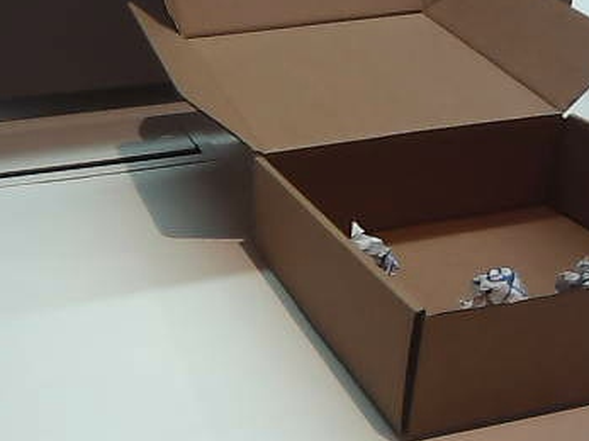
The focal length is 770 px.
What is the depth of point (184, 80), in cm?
45.0
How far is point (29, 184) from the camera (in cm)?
56.8
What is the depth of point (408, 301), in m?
0.29
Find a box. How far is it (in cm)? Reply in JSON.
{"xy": [399, 83], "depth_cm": 50.7}
